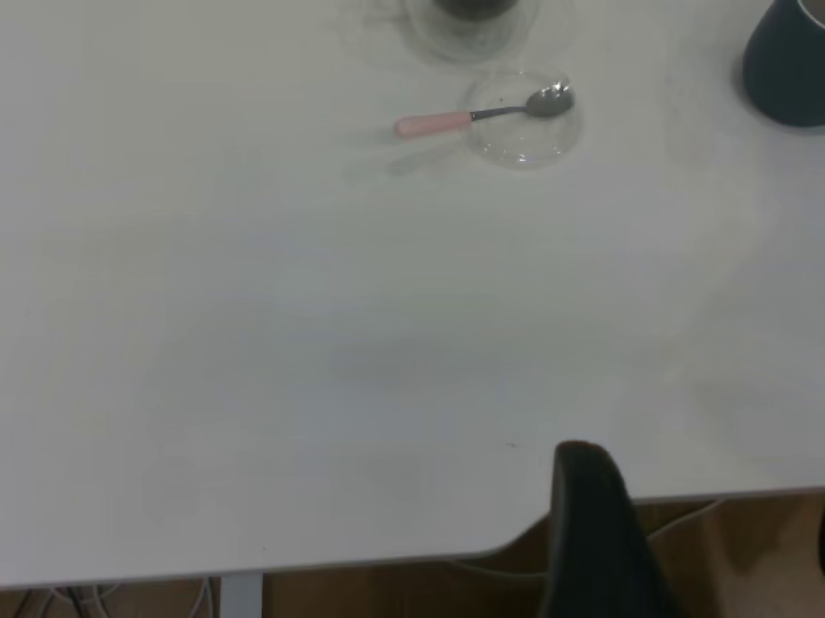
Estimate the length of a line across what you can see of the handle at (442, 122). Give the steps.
True size ≈ 5.7 cm
Edge pixels: (394, 129), (471, 118)
Size in pixels = √((471 − 394)² + (129 − 118)²) = 78 px
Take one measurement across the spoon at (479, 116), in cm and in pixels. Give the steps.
True size ≈ 13.5 cm
Edge pixels: (398, 136), (573, 95)
Size in pixels = √((573 − 398)² + (136 − 95)²) = 180 px
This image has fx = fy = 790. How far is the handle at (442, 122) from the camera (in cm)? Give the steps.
Depth = focal length × true size ÷ size in pixels = 790 × 5.7 ÷ 78 = 57.7 cm
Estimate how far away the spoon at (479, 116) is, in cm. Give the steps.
Depth = focal length × true size ÷ size in pixels = 790 × 13.5 ÷ 180 = 59.2 cm
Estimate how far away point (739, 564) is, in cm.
123.2
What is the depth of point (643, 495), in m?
0.473
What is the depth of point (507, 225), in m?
0.547
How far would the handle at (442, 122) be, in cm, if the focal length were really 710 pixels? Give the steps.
Depth = focal length × true size ÷ size in pixels = 710 × 5.7 ÷ 78 = 51.9 cm
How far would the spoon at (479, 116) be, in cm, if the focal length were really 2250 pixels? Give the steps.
Depth = focal length × true size ÷ size in pixels = 2250 × 13.5 ÷ 180 = 168.8 cm
